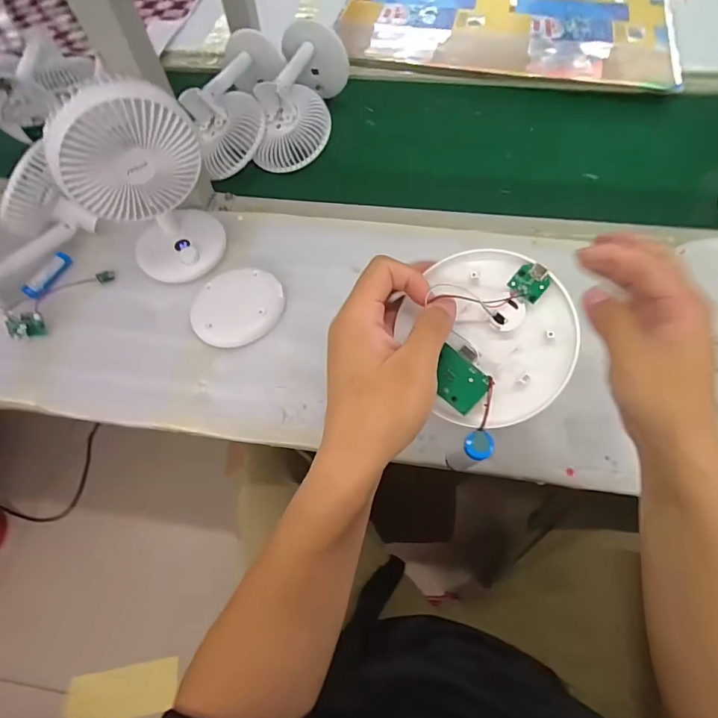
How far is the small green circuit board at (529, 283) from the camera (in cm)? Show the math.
Opposite edges: (539, 264), (511, 298)
Physical size ≈ 2.6 cm
Apparent size = √((539 - 511)² + (298 - 264)²) = 44 px
Focal length ≈ 430 px
Depth = focal length × physical size / apparent size = 430 × 2.6 / 44 = 25.4 cm
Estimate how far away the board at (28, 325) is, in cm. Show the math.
Opposite edges: (6, 329), (45, 323)
Physical size ≈ 4.5 cm
Apparent size = √((45 - 6)² + (329 - 323)²) = 39 px
Depth = focal length × physical size / apparent size = 430 × 4.5 / 39 = 49.6 cm
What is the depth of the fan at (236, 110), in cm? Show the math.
Opposite edges: (285, 60), (202, 157)
Physical size ≈ 18.2 cm
Apparent size = √((285 - 202)² + (157 - 60)²) = 128 px
Depth = focal length × physical size / apparent size = 430 × 18.2 / 128 = 61.1 cm
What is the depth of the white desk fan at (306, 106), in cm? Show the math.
Opposite edges: (321, 24), (273, 173)
Physical size ≈ 22.7 cm
Apparent size = √((321 - 273)² + (173 - 24)²) = 157 px
Depth = focal length × physical size / apparent size = 430 × 22.7 / 157 = 62.2 cm
